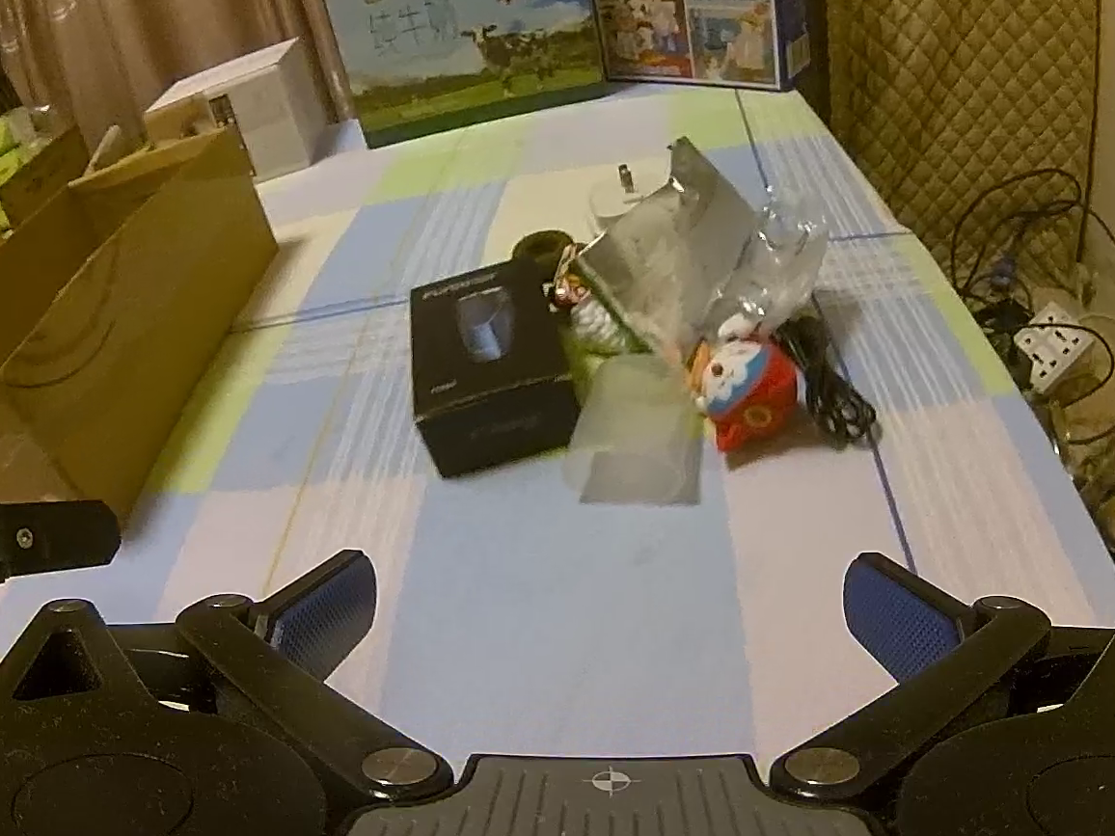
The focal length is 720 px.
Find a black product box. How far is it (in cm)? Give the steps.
Location: (492, 375)
Edge pixels: (413, 389), (562, 346)
Apparent size = √((562 - 413)² + (389 - 346)²) = 155 px
Real size ≈ 7.8 cm
Distance from the camera = focal length · real size / apparent size = 720 · 7.8 / 155 = 36.2 cm
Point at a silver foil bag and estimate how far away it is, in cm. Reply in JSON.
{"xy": [670, 240], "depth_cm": 39.8}
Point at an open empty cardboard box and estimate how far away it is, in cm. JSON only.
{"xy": [72, 337], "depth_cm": 33.5}
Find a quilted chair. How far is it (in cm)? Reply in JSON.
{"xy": [950, 47], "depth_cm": 74.5}
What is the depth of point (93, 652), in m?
0.064
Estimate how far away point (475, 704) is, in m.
0.264
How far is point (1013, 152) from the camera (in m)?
0.820
